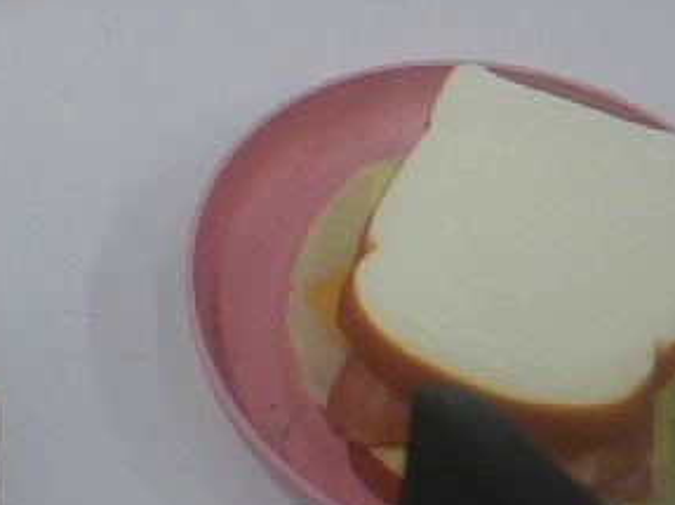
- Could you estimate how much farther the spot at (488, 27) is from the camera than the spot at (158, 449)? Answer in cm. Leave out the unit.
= 13.9
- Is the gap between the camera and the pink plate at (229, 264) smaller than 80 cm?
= yes
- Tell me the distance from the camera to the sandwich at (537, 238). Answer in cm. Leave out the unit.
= 39.1
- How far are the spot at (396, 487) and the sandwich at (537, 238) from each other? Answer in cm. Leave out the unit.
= 9.1
